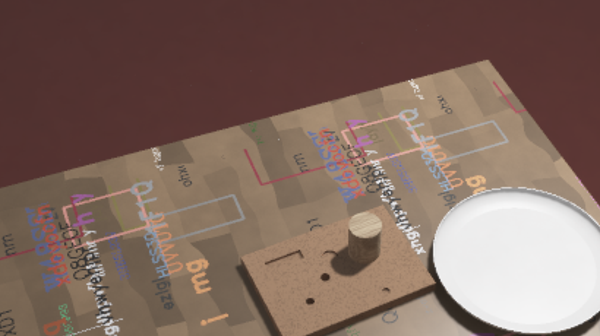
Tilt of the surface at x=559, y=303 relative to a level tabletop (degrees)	0
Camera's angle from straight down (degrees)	43
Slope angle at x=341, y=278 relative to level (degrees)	0
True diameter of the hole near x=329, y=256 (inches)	0.8
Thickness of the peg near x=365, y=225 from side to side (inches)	1.4
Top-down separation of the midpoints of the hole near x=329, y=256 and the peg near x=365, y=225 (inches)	1.6
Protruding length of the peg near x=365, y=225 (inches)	1.8
